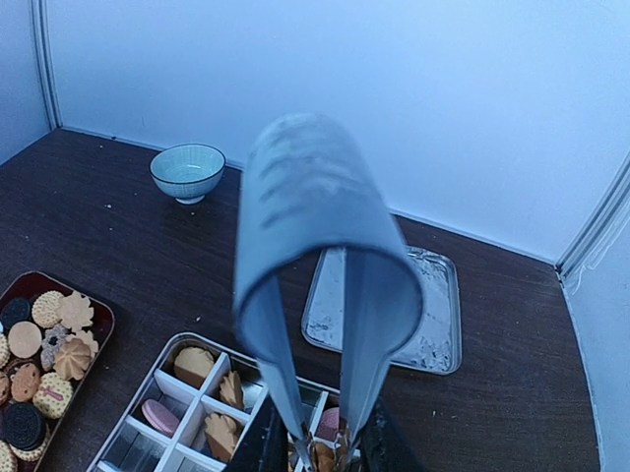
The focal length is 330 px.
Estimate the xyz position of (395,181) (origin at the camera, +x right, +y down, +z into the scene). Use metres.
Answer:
(0.123, -0.085, 0.536)

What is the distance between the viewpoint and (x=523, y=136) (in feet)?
1.417

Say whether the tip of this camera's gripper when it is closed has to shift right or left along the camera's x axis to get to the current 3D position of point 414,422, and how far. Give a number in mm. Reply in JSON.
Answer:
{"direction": "right", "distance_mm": 92}

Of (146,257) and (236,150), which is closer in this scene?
(146,257)

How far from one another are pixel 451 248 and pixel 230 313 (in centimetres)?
34.0

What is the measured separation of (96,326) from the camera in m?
0.289

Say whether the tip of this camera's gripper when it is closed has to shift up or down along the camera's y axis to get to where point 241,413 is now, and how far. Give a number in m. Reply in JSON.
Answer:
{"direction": "down", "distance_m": 0.082}

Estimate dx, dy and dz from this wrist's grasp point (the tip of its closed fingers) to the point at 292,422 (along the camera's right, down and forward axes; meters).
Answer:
(-0.008, -0.013, -0.027)

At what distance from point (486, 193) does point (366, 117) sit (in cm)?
23.5

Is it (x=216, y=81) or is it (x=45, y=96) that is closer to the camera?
(x=216, y=81)

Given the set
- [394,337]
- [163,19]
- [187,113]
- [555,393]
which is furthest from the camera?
[187,113]

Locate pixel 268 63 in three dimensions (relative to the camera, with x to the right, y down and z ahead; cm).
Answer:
(-8.0, -26.1, 46.4)

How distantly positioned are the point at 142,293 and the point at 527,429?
0.466 meters

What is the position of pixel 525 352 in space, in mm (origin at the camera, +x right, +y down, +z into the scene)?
(269, 157, 362)

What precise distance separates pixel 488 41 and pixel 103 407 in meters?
0.622

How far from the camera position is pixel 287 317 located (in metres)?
0.357

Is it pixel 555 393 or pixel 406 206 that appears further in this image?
pixel 406 206

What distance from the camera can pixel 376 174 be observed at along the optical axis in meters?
0.537

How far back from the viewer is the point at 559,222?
1.628ft

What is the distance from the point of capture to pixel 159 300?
0.341 metres

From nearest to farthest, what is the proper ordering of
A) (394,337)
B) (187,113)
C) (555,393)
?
(394,337), (555,393), (187,113)

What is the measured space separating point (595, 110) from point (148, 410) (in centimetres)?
66.2

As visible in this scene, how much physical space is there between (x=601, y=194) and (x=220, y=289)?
0.629 metres

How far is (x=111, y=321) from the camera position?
28.6cm

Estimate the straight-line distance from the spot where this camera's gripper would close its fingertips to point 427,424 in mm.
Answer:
257

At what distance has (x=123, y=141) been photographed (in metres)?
0.600

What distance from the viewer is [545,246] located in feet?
1.745
